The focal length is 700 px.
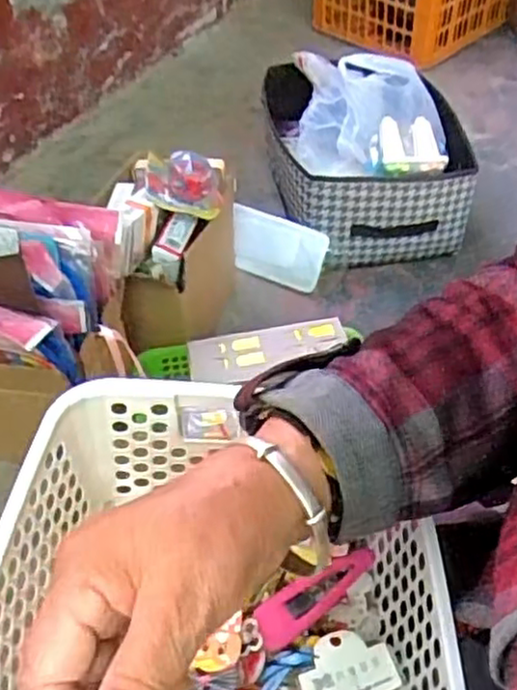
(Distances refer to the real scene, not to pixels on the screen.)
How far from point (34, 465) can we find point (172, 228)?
664 millimetres

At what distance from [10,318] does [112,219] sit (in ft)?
0.64

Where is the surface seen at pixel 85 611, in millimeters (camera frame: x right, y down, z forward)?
(-58, 91, 246)

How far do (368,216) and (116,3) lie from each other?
3.026 ft

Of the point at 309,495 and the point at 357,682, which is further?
the point at 357,682

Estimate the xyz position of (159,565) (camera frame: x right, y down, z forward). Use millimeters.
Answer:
(-33, 75, 242)

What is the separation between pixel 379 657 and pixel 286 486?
132 millimetres

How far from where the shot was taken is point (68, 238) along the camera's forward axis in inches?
31.29

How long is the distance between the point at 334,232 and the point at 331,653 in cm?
89.7

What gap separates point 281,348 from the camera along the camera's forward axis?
94.2 cm

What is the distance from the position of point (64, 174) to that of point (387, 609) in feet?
4.58

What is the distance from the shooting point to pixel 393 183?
1113 millimetres

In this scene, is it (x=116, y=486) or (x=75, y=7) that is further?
(x=75, y=7)

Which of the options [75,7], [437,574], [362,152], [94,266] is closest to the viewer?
[437,574]

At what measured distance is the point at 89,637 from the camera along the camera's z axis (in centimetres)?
24.6

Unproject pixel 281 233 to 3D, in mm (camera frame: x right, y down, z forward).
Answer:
(42, -192, 1200)

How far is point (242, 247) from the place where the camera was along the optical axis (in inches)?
47.14

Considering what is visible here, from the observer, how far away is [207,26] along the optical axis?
1.95 meters

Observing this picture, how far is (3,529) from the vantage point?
325mm

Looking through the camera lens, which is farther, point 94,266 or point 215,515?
point 94,266

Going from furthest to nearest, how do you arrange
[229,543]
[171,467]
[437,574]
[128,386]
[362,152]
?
[362,152] → [171,467] → [128,386] → [437,574] → [229,543]

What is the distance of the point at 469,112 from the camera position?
1.60 m

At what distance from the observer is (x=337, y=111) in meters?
1.29
